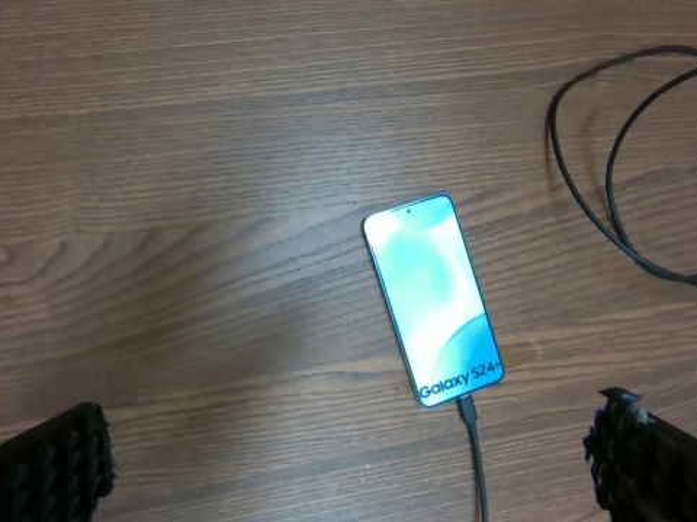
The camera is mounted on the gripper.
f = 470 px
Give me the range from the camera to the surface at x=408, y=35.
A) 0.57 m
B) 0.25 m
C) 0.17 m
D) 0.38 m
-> D) 0.38 m
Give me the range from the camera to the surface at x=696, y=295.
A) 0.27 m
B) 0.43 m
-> B) 0.43 m
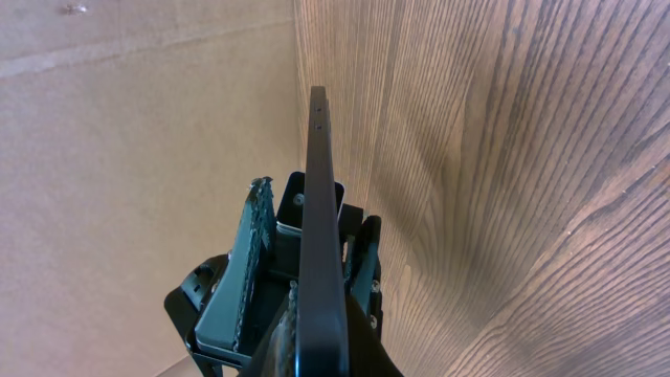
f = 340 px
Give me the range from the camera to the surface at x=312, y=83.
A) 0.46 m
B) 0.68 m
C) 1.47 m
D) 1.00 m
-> A) 0.46 m
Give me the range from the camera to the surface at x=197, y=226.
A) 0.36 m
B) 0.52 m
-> B) 0.52 m
